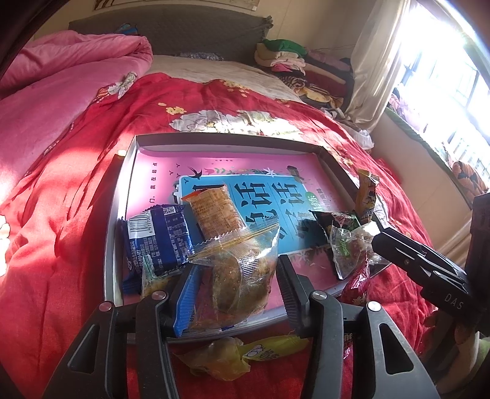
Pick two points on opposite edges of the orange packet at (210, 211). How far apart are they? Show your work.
Real size ≈ 3.7 cm
Edge pixels: (196, 219), (232, 201)
Size in the image = √((232 − 196)² + (219 − 201)²) = 40 px
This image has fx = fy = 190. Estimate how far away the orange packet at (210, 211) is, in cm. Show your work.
Depth = focal length × real size ÷ size in the image = 190 × 3.7 ÷ 40 = 17.6 cm
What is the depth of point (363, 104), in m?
1.296
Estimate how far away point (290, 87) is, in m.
1.286
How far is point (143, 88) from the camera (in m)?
0.358
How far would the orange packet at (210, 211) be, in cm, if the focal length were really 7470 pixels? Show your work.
Depth = focal length × real size ÷ size in the image = 7470 × 3.7 ÷ 40 = 691.0 cm
